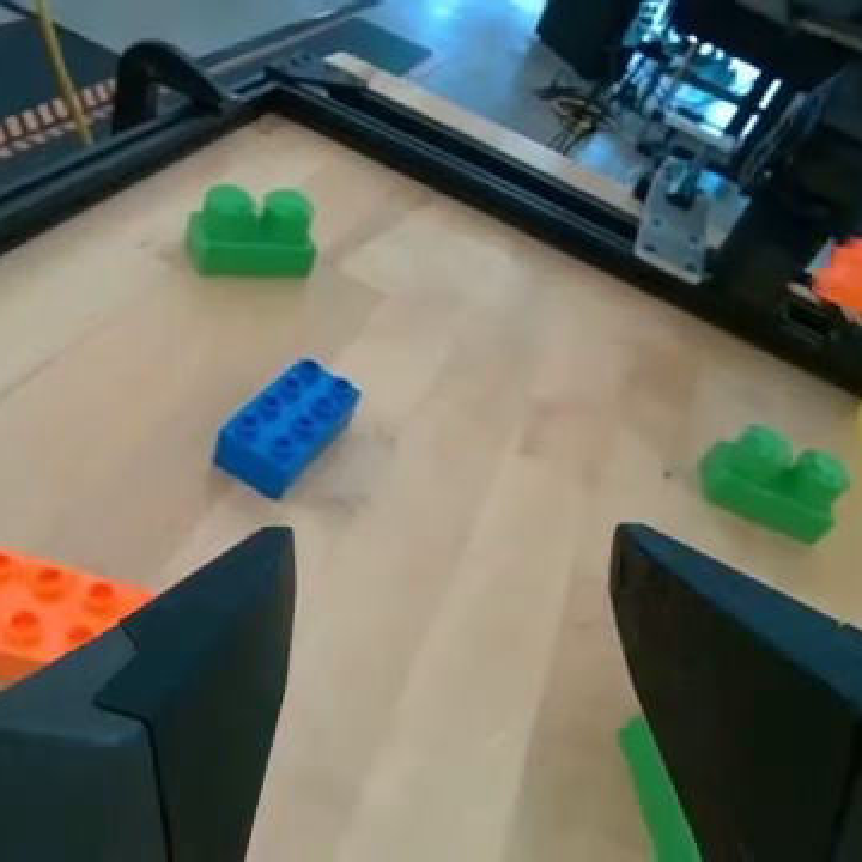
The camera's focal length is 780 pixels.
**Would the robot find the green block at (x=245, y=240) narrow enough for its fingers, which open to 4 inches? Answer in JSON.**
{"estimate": true}

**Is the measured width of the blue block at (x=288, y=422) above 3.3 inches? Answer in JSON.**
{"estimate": false}

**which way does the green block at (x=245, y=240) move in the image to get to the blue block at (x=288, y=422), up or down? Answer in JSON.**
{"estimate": "down"}

